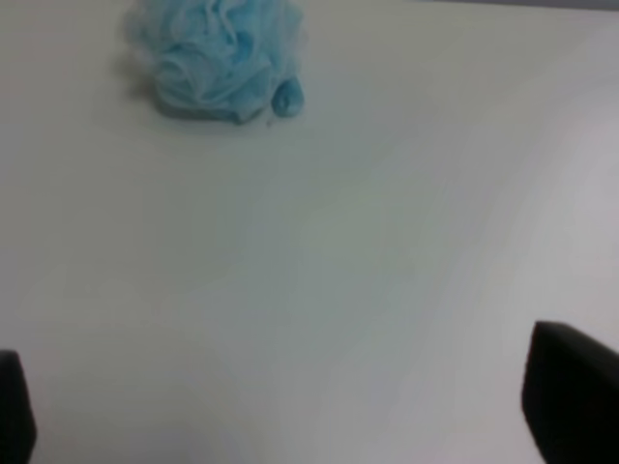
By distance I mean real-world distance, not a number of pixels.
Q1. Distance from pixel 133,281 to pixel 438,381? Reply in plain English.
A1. Measured in 3D, the distance from pixel 438,381 to pixel 133,281 is 22 cm.

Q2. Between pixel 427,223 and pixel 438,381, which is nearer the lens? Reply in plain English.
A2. Between pixel 438,381 and pixel 427,223, the one that comes first in depth is pixel 438,381.

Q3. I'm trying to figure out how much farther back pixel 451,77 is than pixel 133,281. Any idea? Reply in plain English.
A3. From the camera, pixel 451,77 is more distant than pixel 133,281 by 12 cm.

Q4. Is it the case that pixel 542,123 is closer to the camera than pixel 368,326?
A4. nope

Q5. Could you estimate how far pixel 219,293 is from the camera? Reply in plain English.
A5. The range from the camera to pixel 219,293 is 43 cm.

